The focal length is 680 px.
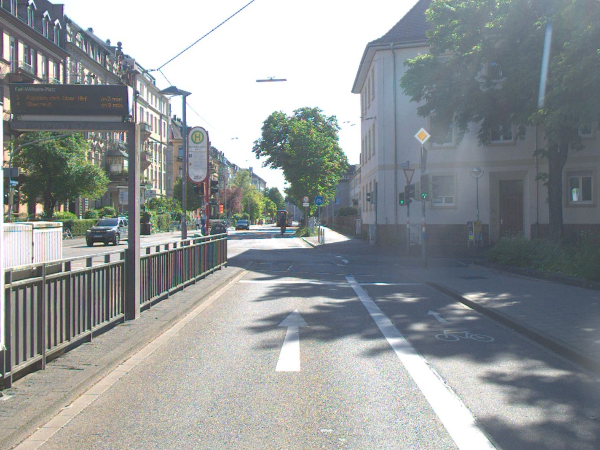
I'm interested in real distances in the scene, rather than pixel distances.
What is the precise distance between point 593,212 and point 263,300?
920 inches

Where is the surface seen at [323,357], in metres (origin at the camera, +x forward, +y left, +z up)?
(7.64, -0.27, -1.41)

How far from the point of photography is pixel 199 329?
9729 millimetres

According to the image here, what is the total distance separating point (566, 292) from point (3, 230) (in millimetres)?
10533

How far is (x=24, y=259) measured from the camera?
20.6 ft

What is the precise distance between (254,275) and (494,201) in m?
18.7

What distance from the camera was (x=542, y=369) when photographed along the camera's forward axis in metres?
7.12

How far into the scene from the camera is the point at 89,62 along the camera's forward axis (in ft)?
229

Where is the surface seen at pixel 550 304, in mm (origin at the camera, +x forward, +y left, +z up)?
(11350, -4243, -1288)

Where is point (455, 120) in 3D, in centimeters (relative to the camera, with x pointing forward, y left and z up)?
(3108, -720, 462)

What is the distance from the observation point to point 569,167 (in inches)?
1265

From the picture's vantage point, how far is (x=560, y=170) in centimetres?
3223

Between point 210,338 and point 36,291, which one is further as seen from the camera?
point 210,338

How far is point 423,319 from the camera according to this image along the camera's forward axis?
426 inches

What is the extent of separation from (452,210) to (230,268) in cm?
1718

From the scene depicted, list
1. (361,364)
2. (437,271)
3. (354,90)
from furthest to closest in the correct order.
(354,90), (437,271), (361,364)

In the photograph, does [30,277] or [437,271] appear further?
[437,271]

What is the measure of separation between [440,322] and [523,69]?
1781 centimetres

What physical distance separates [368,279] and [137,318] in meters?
9.85

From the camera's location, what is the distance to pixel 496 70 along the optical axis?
3041cm

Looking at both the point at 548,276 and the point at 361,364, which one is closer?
the point at 361,364

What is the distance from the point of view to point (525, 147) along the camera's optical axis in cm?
3321

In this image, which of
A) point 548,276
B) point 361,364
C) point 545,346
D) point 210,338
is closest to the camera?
point 361,364
